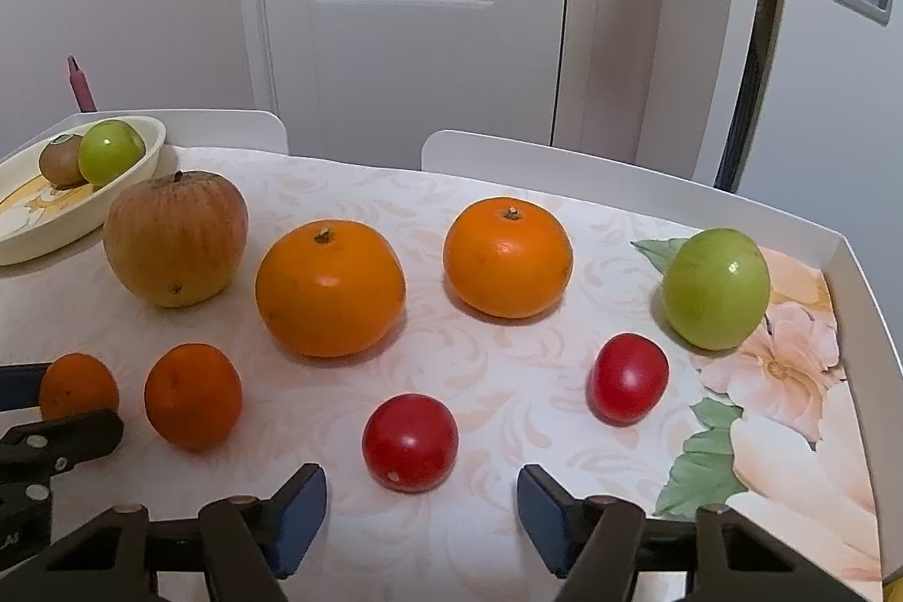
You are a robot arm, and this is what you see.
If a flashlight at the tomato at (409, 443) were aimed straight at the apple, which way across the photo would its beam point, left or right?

left

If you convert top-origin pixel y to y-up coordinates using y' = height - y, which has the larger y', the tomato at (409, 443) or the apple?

the apple

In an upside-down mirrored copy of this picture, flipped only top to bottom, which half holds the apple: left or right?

left

